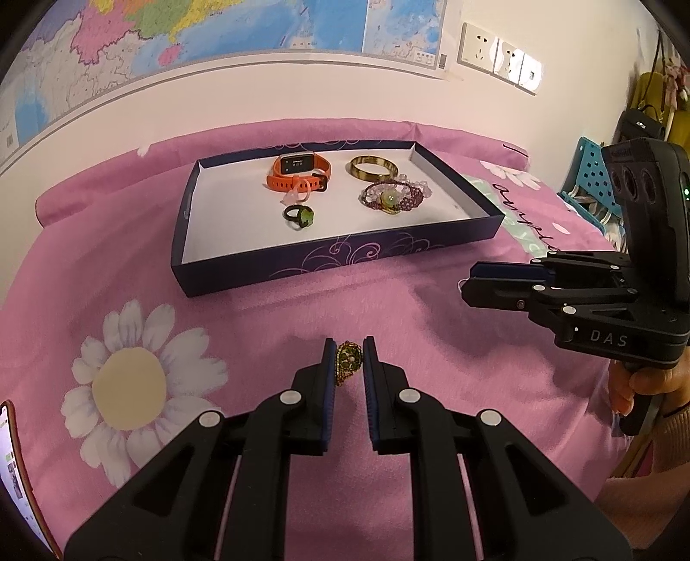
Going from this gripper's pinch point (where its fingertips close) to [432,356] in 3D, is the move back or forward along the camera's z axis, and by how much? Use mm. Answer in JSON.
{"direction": "forward", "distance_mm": 27}

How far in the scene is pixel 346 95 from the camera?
1.104 ft

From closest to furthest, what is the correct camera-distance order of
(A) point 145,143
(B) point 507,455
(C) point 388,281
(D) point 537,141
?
(B) point 507,455 < (C) point 388,281 < (A) point 145,143 < (D) point 537,141

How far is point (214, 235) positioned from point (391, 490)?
0.225m

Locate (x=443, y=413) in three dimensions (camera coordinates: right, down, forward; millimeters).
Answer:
(29, 41, 69)

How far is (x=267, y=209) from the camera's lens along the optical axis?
239mm

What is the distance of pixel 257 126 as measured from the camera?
320 mm

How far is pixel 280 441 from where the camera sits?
60 millimetres

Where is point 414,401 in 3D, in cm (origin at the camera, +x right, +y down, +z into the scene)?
(2.1, 3.8, 7.5)

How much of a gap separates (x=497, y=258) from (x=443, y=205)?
0.298 feet

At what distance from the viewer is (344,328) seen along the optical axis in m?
0.167

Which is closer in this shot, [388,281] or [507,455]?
[507,455]

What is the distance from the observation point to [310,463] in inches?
4.25

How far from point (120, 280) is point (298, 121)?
313 mm

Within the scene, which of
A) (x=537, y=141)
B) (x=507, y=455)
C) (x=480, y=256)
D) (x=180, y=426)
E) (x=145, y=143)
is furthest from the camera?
(x=537, y=141)

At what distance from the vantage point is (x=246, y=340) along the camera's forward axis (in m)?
0.152

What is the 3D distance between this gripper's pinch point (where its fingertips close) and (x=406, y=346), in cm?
4.9

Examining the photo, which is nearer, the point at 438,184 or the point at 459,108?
the point at 438,184

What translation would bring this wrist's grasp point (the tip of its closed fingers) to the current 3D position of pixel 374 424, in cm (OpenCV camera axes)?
(0.9, 1.0, -5.8)

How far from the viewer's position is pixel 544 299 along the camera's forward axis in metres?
0.109

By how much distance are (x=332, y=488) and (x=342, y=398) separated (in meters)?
0.051

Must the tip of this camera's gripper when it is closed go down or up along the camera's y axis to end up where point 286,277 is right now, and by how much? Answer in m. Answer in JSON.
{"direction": "up", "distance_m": 0.036}

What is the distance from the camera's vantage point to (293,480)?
10.0 cm

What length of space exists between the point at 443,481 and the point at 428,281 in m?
0.168

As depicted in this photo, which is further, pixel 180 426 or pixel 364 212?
pixel 364 212

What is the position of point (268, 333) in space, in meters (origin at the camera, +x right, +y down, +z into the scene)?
(-0.049, 0.034, 0.158)

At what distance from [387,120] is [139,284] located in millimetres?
419
